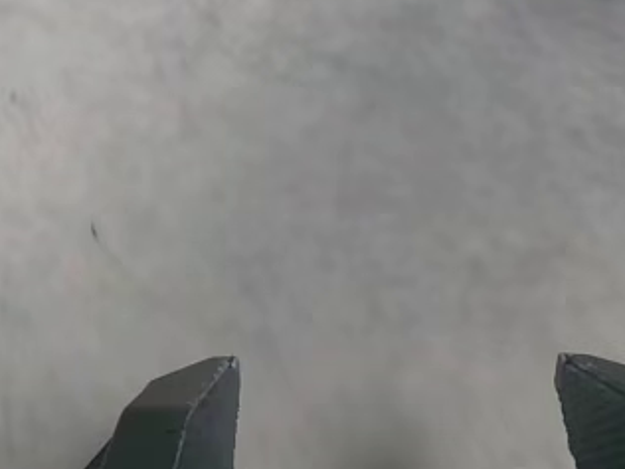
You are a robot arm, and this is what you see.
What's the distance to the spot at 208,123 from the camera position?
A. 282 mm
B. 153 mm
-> B
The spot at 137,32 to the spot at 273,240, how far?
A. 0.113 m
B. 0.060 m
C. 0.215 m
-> B
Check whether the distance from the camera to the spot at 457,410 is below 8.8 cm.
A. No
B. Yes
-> A
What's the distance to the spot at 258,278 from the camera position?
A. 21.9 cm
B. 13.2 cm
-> B
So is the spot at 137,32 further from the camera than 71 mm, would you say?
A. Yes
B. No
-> A
